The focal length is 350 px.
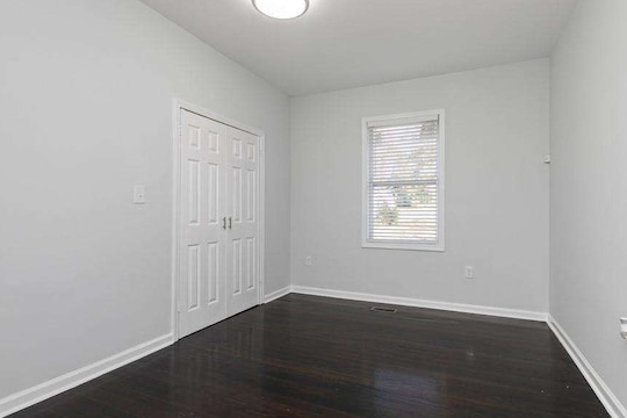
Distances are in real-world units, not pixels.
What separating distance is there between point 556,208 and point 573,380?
60.0 inches

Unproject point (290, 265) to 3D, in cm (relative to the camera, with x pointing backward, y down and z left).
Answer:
(-476, 76, 30)

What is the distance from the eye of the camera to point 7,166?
1.96m

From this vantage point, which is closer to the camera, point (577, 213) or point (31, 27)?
point (31, 27)

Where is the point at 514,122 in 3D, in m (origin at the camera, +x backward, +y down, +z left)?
(-3.58, -0.90, -2.11)

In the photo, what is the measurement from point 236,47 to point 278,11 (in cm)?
97

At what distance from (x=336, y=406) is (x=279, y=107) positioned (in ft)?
11.6

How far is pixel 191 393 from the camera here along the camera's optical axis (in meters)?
2.17

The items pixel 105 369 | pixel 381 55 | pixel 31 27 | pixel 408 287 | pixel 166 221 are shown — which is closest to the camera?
pixel 31 27

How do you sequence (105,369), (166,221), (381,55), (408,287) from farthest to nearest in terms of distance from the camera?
(408,287) → (381,55) → (166,221) → (105,369)

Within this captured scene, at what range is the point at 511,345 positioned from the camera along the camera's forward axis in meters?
2.84

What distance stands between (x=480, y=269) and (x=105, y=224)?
11.6 ft

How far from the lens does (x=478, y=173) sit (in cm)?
375

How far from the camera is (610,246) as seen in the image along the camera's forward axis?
1.93 m

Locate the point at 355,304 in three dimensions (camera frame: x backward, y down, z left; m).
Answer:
(-4.11, 1.12, -0.50)

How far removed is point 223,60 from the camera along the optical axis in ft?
11.6

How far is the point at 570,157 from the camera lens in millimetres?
2654

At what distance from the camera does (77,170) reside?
2290mm

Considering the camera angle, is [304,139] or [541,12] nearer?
[541,12]

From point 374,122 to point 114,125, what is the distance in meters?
2.80

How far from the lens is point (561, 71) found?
294 cm

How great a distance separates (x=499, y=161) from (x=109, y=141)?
11.8 ft

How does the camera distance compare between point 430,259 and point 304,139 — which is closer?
point 430,259
